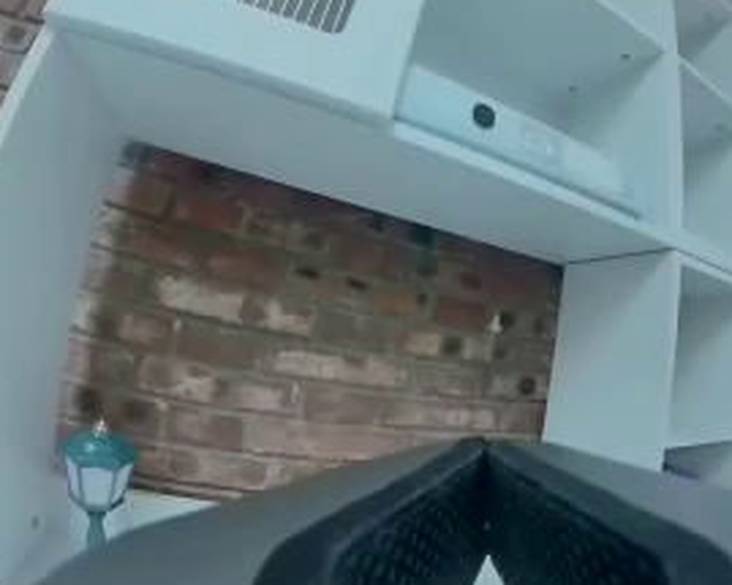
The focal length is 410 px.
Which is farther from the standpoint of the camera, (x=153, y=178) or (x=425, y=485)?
(x=153, y=178)

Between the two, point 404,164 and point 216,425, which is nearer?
point 404,164

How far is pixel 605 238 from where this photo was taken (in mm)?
474

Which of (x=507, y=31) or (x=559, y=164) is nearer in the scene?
(x=559, y=164)

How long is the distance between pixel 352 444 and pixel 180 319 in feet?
1.039

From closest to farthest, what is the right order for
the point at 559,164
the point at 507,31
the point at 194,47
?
the point at 194,47
the point at 559,164
the point at 507,31

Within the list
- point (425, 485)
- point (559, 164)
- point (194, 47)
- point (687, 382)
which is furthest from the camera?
point (687, 382)

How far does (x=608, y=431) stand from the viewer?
51.0 centimetres

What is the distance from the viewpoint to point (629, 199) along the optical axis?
411mm

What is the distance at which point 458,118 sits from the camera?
14.04 inches

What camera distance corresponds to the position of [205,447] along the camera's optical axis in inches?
23.91

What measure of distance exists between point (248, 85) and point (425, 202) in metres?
0.261

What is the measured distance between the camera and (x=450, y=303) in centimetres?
70.9

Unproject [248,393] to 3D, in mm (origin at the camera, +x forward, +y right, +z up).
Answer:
(625, -174, -148)

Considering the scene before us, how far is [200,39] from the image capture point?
0.953ft

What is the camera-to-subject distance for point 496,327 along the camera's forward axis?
733 millimetres

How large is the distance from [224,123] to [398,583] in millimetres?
431

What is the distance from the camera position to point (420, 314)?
2.283 ft

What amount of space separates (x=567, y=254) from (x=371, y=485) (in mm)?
602

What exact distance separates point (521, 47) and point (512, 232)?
0.325 meters

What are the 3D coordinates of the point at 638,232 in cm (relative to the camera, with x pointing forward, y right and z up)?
(42.5, 32.9, 6.7)

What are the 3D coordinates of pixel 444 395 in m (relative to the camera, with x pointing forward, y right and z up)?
(0.704, 0.130, -0.181)

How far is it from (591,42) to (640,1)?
19.1cm
